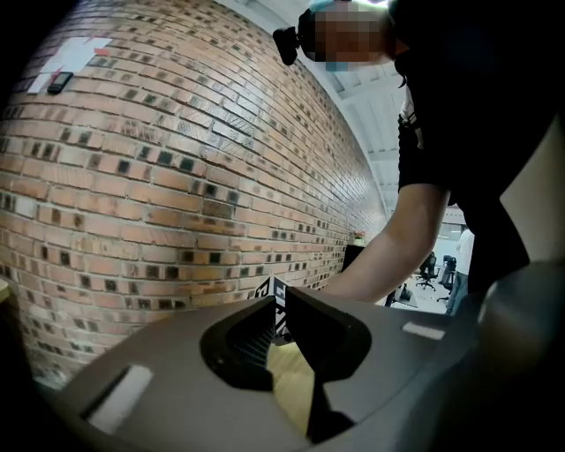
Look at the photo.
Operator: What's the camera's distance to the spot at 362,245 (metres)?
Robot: approximately 1.437m
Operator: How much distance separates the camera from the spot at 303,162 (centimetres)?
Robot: approximately 78.3cm
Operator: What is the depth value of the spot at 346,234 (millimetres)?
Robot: approximately 1427mm
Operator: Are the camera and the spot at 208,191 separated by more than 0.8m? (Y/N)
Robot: N
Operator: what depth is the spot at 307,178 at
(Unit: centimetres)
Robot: approximately 82.5cm
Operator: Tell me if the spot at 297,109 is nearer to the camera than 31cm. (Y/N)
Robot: N
